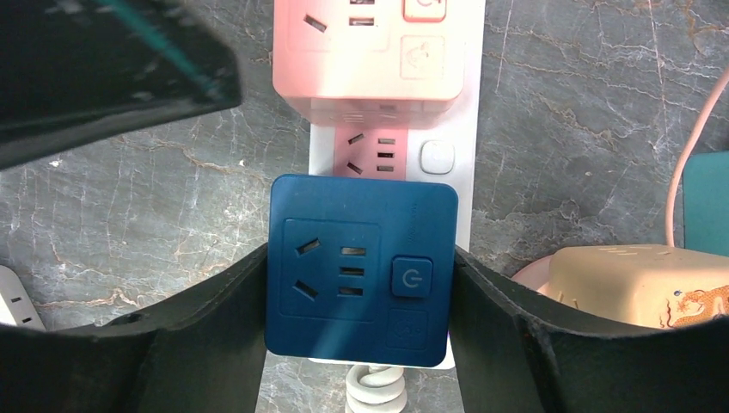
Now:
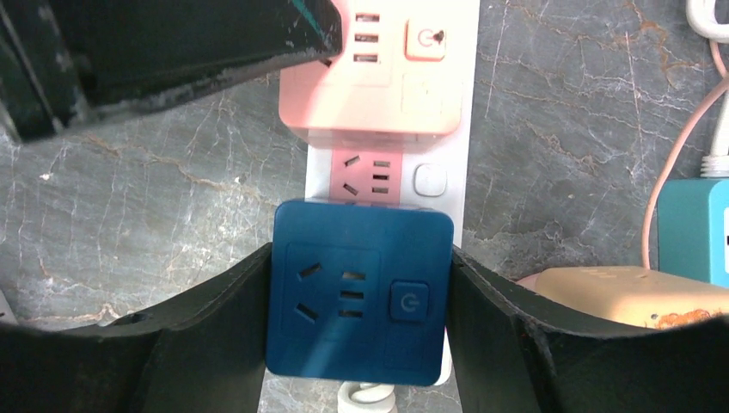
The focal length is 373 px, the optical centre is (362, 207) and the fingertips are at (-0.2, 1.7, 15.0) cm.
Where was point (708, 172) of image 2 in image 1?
out of view
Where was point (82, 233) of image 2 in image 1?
[92, 219]
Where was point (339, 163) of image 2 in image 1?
[342, 142]
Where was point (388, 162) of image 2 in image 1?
[393, 139]
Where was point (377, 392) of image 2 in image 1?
[386, 376]
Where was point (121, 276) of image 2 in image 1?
[131, 261]
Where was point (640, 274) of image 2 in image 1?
[662, 251]
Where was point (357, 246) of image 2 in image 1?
[357, 221]
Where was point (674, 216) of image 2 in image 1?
[701, 192]
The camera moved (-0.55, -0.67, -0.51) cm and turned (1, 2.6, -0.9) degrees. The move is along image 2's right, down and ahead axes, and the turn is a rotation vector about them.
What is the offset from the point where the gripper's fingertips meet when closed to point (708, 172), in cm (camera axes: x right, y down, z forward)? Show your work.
In image 1: out of view, so can't triangulate
Depth by eye ~ 20.2 cm
Right of the camera ~ 19.0 cm
Down from the camera ~ -1.9 cm
From the fingertips = (right, down, depth) - fingertips = (19.0, -1.9, 20.2) - (-0.2, 1.7, 15.0) = (19.2, -3.6, 5.2) cm
Between the fingers? no
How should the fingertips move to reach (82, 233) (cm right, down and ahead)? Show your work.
In image 1: (92, 219)
Lens distortion: small
With the camera's turn undone = (92, 219) rotated by (-1, -2.6, 0.9) degrees = (65, 222)
Disparity in x = 65 - 82 = -17 px
Pixels from centre = 65 - 362 = -297 px
Depth = (focal length * move right - pixels from centre * move ahead) / disparity = (373 * (-0.55) - (-297) * (-0.51)) / (-17) = (-205.15 - 151.47) / (-17) = -356.62 / (-17) = 21.0 cm
Right of the camera ~ -16.0 cm
Down from the camera ~ 1.5 cm
From the fingertips = (right, down, depth) - fingertips = (-16.0, 1.5, 21.0) - (-0.2, 1.7, 15.0) = (-15.8, -0.2, 6.0) cm
Between the fingers? no
